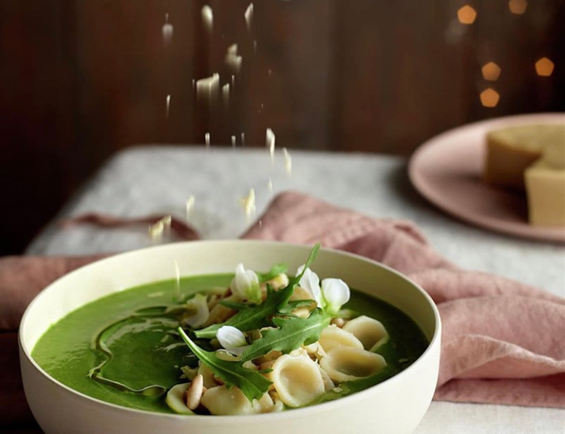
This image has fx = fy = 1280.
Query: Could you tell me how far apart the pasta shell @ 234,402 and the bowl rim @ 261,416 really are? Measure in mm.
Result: The vector from the pasta shell @ 234,402 to the bowl rim @ 261,416 has a length of 27 millimeters.
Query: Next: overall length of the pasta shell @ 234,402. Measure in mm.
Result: At its longest, the pasta shell @ 234,402 measures roughly 29 millimeters.
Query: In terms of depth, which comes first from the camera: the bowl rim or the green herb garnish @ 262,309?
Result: Between the bowl rim and the green herb garnish @ 262,309, the one closer to the camera is the bowl rim.
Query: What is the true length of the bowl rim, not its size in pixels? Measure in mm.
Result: The true length of the bowl rim, not its pixel size, is 158 millimeters.
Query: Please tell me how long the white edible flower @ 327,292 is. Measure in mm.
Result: In real life, the white edible flower @ 327,292 is about 25 millimeters long.
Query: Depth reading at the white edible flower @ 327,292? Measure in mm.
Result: The range from the camera to the white edible flower @ 327,292 is 565 millimeters.
